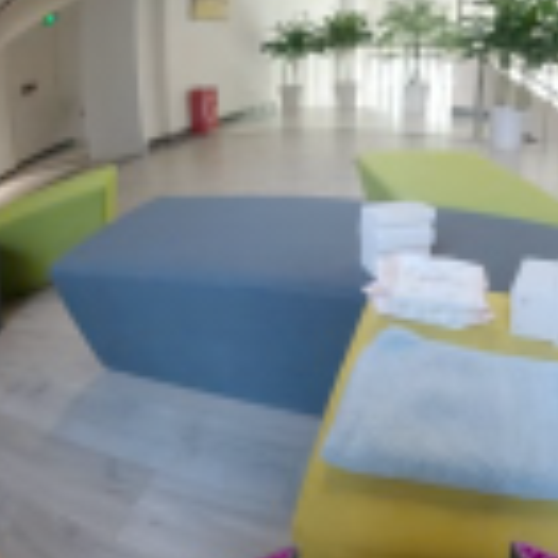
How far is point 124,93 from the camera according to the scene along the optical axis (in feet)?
15.325

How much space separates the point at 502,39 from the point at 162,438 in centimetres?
404.3

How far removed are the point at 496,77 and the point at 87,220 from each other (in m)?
4.338

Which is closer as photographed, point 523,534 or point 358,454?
point 523,534

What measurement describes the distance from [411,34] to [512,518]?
6252mm

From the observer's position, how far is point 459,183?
1.268m

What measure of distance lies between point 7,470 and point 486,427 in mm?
1133

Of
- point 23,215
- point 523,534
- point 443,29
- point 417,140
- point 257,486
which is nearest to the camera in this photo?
point 523,534

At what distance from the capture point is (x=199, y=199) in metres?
1.305

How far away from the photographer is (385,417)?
0.372m

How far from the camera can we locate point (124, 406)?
1117 mm

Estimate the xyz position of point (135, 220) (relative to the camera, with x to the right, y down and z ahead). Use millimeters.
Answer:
(-397, -170, 1227)

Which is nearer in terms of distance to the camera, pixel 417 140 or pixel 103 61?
pixel 417 140

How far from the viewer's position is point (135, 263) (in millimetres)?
953

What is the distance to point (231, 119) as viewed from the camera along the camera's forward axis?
20.241 ft

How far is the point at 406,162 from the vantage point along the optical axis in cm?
152.3

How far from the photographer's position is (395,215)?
2.395 ft

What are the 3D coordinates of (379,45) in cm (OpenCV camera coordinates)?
(113.1, -321.6, 561.9)

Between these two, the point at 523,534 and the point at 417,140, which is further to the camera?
the point at 417,140

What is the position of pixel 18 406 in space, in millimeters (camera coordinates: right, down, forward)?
(-797, 315, 1178)

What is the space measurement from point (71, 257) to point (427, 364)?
933 millimetres

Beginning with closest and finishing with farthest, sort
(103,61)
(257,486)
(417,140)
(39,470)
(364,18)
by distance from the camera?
(257,486), (39,470), (417,140), (103,61), (364,18)

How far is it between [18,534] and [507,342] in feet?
3.379
